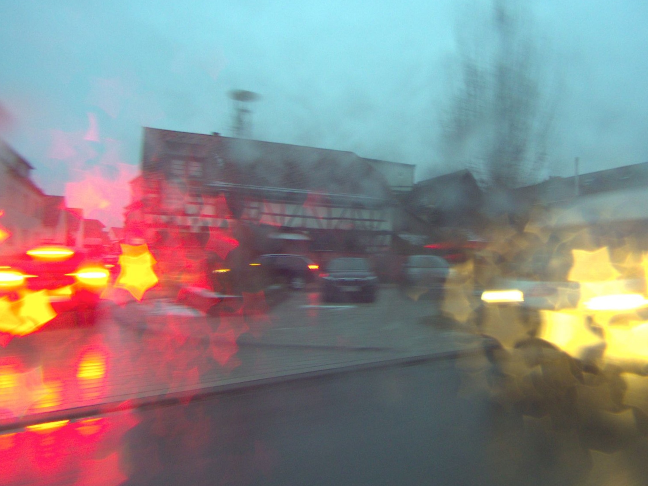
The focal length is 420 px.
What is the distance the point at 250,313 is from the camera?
9819 millimetres

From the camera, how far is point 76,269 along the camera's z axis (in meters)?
8.22

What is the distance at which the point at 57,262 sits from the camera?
799cm

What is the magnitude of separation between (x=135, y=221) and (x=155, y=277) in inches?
180

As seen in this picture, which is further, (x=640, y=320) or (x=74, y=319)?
(x=74, y=319)

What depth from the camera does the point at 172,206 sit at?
11865 mm

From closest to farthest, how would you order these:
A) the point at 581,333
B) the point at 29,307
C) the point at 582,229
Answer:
the point at 581,333 < the point at 582,229 < the point at 29,307

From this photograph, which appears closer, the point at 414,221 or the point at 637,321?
the point at 637,321

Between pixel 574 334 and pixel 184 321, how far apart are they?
6.63 m

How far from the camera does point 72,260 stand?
8.15 metres

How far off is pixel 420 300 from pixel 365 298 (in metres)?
1.62

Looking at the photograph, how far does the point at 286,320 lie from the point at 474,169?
537cm

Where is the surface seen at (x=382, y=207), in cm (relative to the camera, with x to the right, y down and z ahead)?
(470, -270, 3411)

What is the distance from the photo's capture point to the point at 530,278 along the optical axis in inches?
230

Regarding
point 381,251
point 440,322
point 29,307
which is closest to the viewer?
point 29,307

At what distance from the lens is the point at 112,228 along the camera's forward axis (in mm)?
24462

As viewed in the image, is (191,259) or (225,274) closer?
(225,274)

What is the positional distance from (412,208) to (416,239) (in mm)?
7926

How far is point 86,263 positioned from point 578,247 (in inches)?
346

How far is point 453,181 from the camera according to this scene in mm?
10494

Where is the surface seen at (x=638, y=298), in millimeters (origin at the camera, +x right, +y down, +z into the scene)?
(3550, 599, 4772)

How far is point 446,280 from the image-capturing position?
14.2 m

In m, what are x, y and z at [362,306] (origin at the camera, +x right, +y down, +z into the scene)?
(0.99, 1.59, 10.89)
